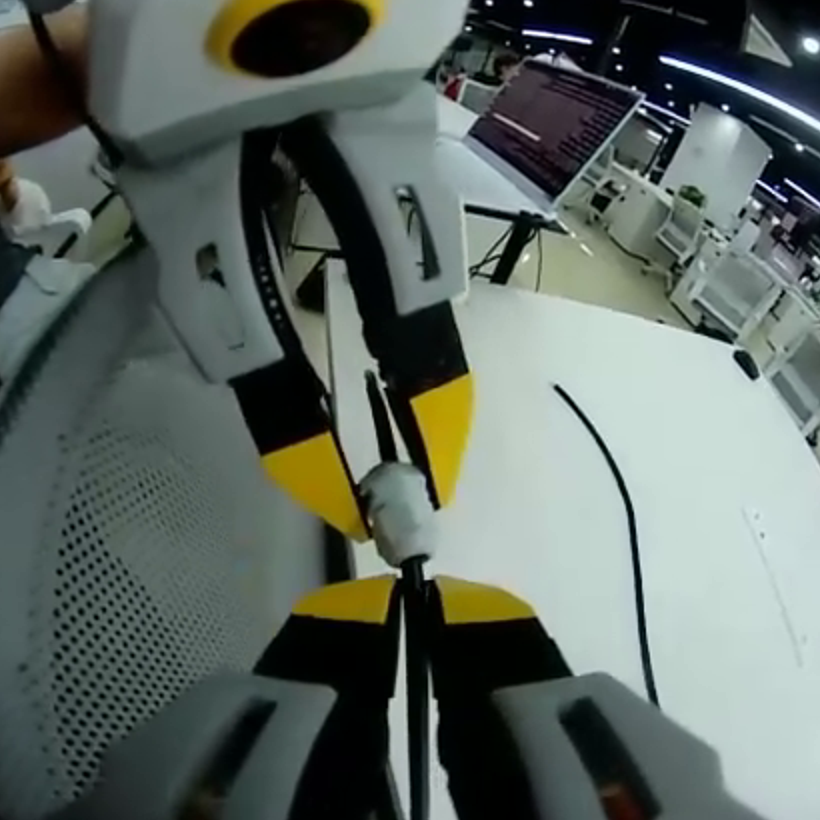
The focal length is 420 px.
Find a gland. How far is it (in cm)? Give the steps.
Position in the image: (391, 499)
Edge pixels: (367, 522), (430, 502)
Size in pixels = √((430 − 367)² + (522 − 502)²) = 66 px
True size ≈ 1.9 cm
Distance = focal length × true size / size in pixels = 420 × 1.9 / 66 = 12.1 cm
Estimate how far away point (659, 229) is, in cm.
362.7
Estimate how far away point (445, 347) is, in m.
0.116
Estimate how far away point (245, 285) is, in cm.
9.1
